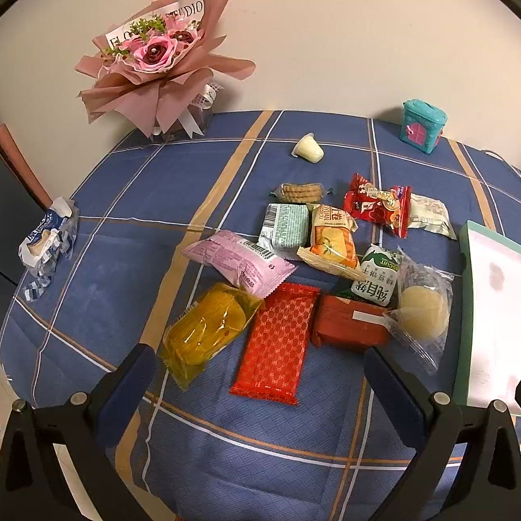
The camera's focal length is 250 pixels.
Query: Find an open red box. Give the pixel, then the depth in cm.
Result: This image doesn't seem to have an open red box in it.
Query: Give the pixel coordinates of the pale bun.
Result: x=424, y=309
